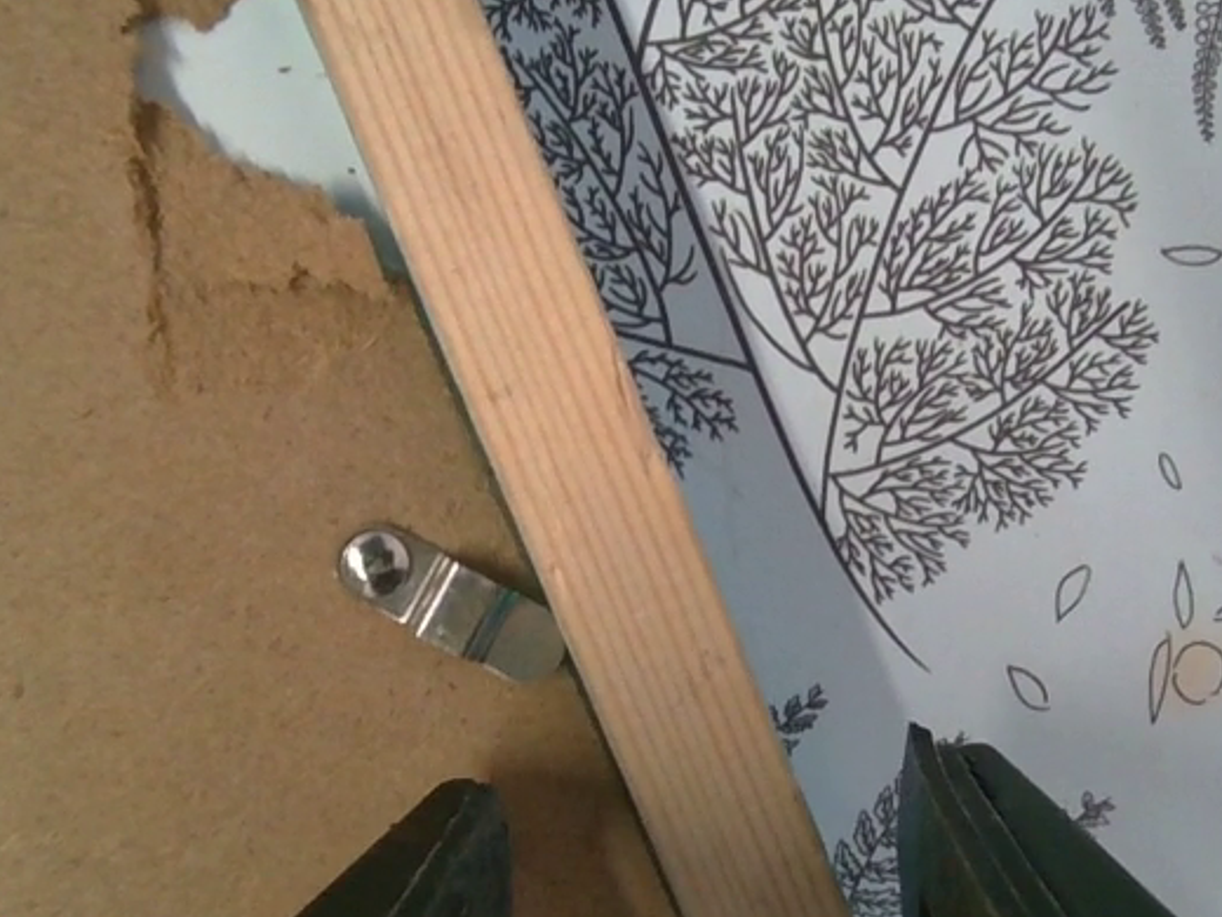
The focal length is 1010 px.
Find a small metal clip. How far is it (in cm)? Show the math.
Location: (464, 614)
Edges: (344, 546), (557, 665)
Apparent size = √((557 - 344)² + (665 - 546)²) = 244 px
Actual size ≈ 2.4 cm
Distance from the camera = focal length · actual size / apparent size = 1010 · 2.4 / 244 = 9.9 cm
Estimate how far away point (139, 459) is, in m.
0.096
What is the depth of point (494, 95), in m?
0.087
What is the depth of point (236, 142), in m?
0.096
